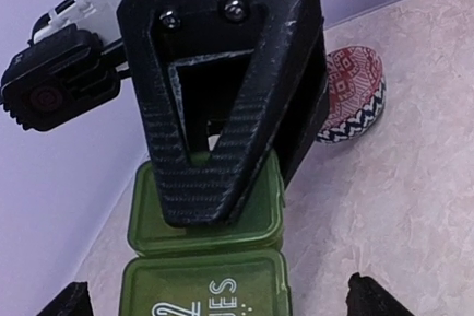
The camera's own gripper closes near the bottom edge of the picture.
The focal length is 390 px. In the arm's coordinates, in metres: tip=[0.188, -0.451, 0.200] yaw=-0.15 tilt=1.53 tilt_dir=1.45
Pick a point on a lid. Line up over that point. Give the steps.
Lid: at (205, 312)
Going straight down, the gripper lands at: (220, 301)
Offset right in the image ≈ 0.007 m, ignoring height (the point only appears left of the landing spot because of the viewpoint)
Offset up in the image ≈ -0.013 m
Image right, in the arm's axes = (cos(yaw), sin(yaw)) = (cos(-0.15), sin(-0.15)) = (0.989, -0.149)
Image up, in the arm's axes = (-sin(yaw), cos(yaw)) = (0.149, 0.989)
Move = offset right × image right + offset up × image up = 0.007 × (0.989, -0.149) + (-0.013) × (0.149, 0.989) = (0.005, -0.014) m
Target = tip + move = (0.188, -0.451) + (0.005, -0.014) = (0.193, -0.465) m
Distance to move = √(0.005² + (-0.014)²) = 0.015 m
Already lined up (within 0.02 m)? 0.015 < 0.02, so yes
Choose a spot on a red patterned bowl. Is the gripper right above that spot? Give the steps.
Red patterned bowl: at (356, 70)
Going straight down, the gripper lands at: (220, 301)
Offset right in the image ≈ 0.078 m
Offset up in the image ≈ 0.313 m
Image right, in the arm's axes = (cos(yaw), sin(yaw)) = (cos(-0.15), sin(-0.15)) = (0.989, -0.149)
Image up, in the arm's axes = (-sin(yaw), cos(yaw)) = (0.149, 0.989)
Move = offset right × image right + offset up × image up = 0.078 × (0.989, -0.149) + 0.313 × (0.149, 0.989) = (0.124, 0.298) m
Target = tip + move = (0.188, -0.451) + (0.124, 0.298) = (0.312, -0.153) m
Distance to move = √(0.124² + 0.298²) = 0.323 m
Lined up (within 0.02 m)? 0.323 ≥ 0.02, so no
